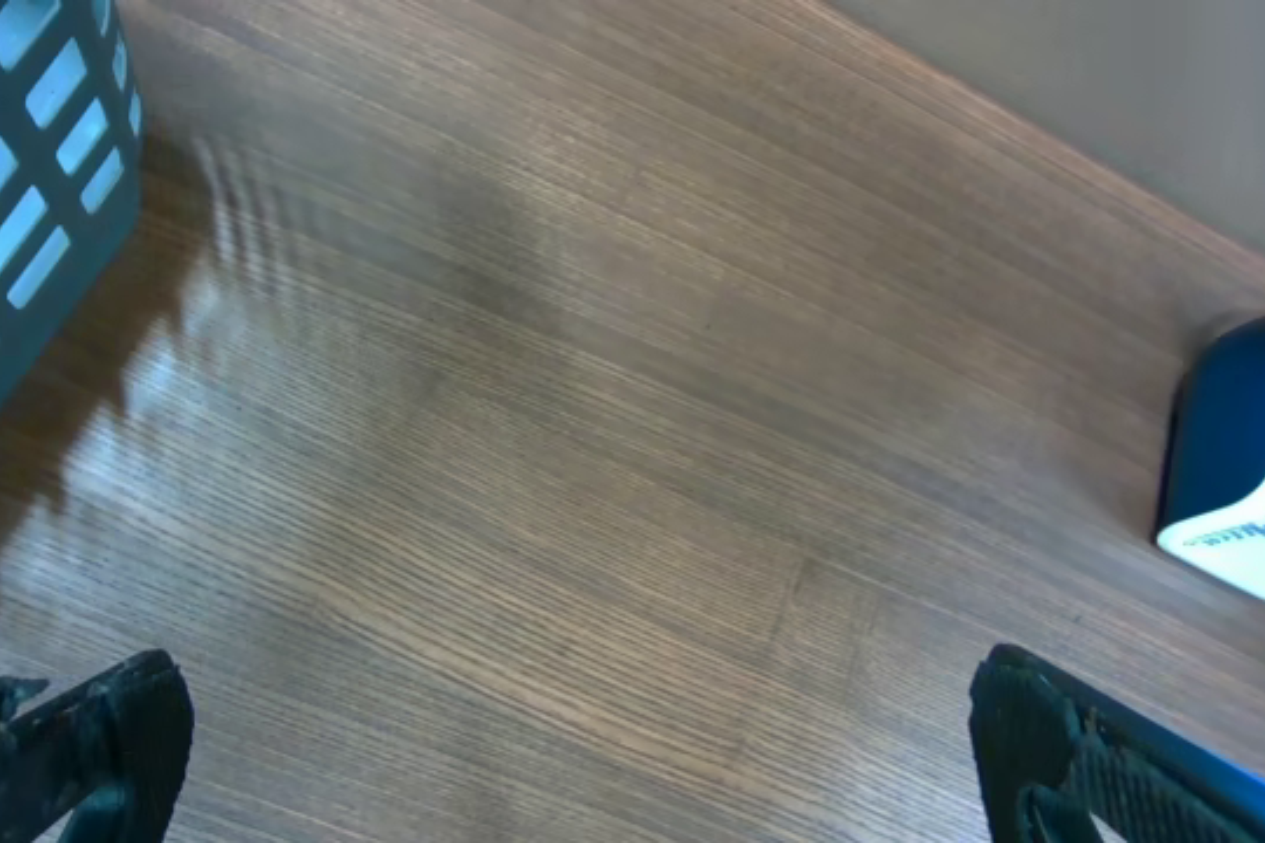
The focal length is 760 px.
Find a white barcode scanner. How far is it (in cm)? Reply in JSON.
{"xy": [1247, 483], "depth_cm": 31.2}
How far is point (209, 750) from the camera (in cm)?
24.3
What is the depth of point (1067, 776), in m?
0.072
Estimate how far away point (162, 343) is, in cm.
27.6
